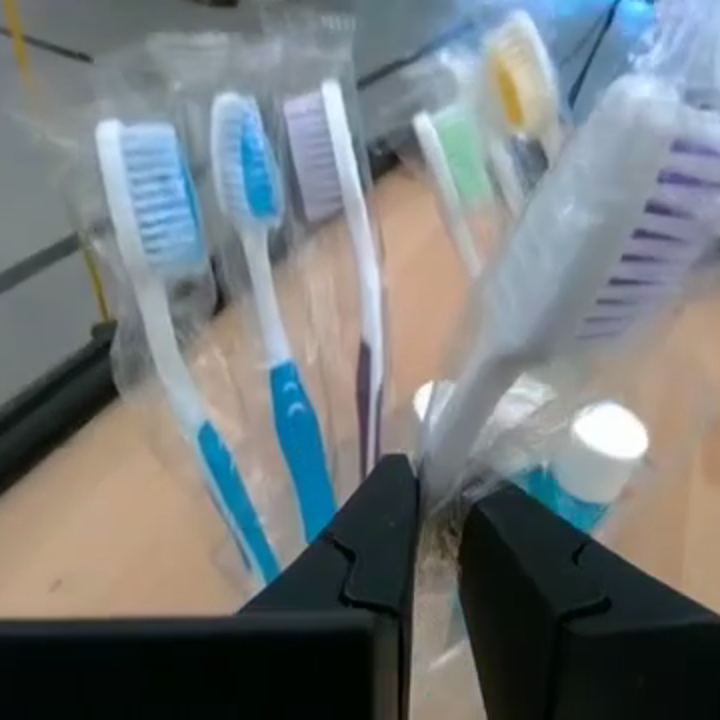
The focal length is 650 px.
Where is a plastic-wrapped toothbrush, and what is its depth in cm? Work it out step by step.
Position in the image: (635, 207)
Edge pixels: (425, 492), (707, 111)
Size in pixels = √((707 − 425)² + (492 − 111)²) = 474 px
True size ≈ 6.2 cm
Depth = focal length × true size ÷ size in pixels = 650 × 6.2 ÷ 474 = 8.5 cm
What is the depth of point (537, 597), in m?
0.06
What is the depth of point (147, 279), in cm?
13.4
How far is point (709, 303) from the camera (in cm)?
42.4
